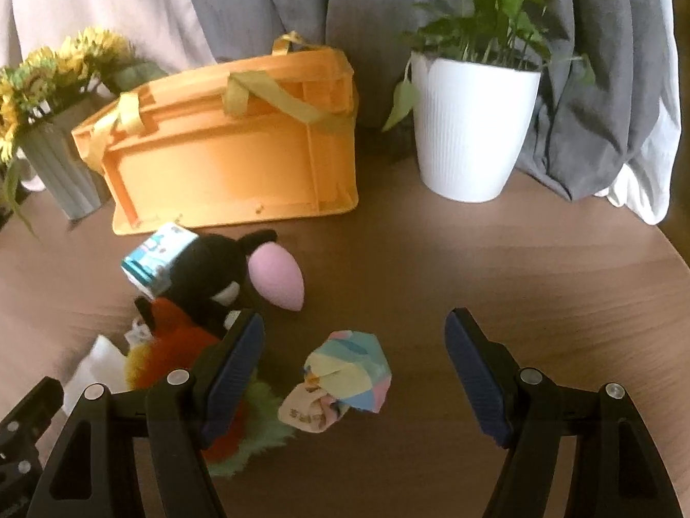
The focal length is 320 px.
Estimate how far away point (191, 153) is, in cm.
26.0
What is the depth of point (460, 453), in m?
0.14
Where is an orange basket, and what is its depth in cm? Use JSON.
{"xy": [187, 148], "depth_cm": 25.6}
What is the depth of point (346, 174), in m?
0.31
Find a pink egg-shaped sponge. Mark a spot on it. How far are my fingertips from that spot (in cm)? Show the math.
Where the fingertips would meet: pixel (355, 314), depth ≈ 12.9 cm
Pink egg-shaped sponge: pixel (275, 276), depth ≈ 22.2 cm
Forward = object depth - fingertip depth = 22.2 - 12.9 = 9.3 cm
Right of the fingertips ≈ -5.7 cm
Down from the fingertips ≈ -0.1 cm
Total distance = √(forward² + right² + down²) = √(9.3² + (-5.7)² + (-0.1)²) = 10.9 cm
